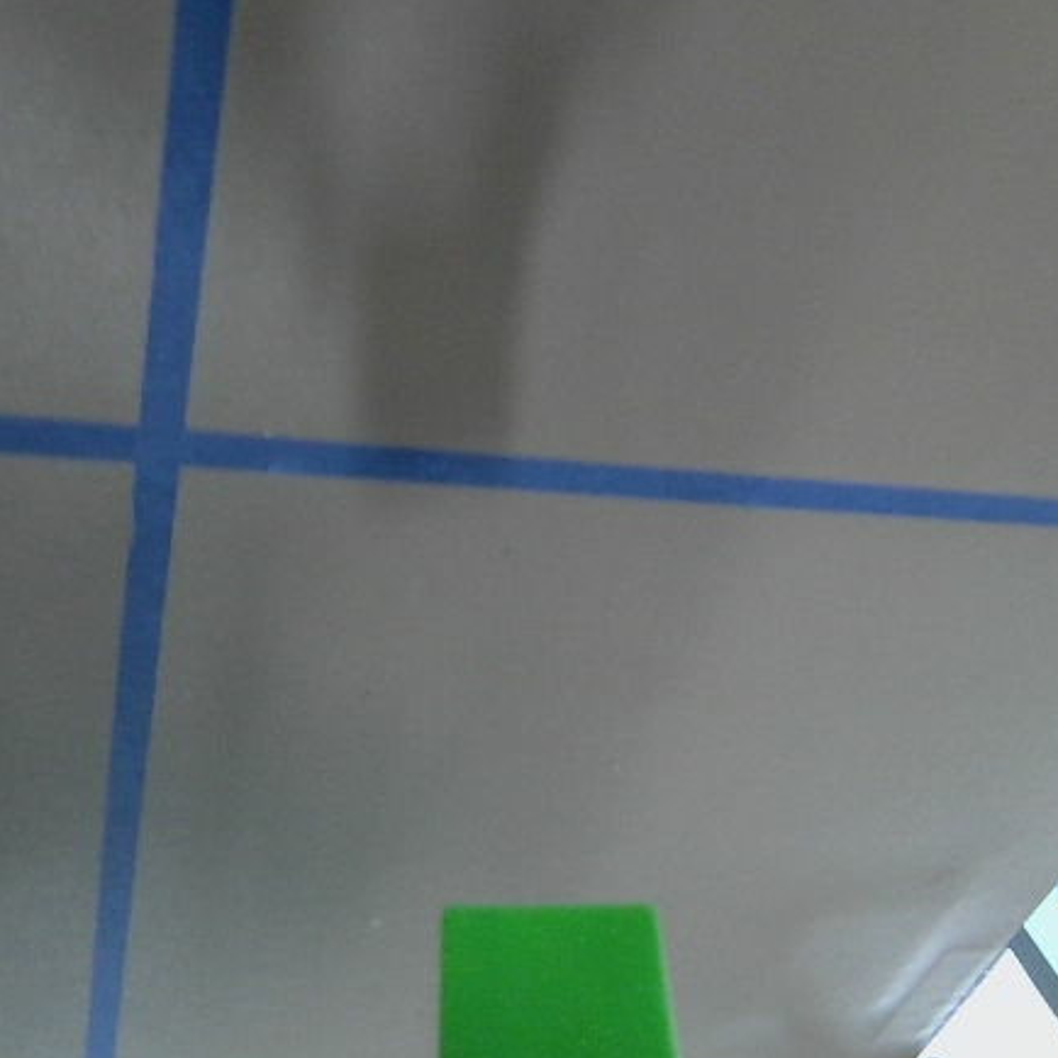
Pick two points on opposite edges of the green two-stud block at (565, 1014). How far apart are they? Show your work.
Real size ≈ 3.1 cm
Edges: (442, 1014), (671, 1014)
Size in pixels = 671 − 442 = 229 px
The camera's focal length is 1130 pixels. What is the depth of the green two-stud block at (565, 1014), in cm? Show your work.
Depth = focal length × real size / size in pixels = 1130 × 3.1 / 229 = 15.3 cm
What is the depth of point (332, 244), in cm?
23.8
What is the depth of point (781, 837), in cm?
42.6
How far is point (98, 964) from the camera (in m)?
0.374
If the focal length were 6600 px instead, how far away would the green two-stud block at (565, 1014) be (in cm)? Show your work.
Depth = focal length × real size / size in pixels = 6600 × 3.1 / 229 = 89.3 cm
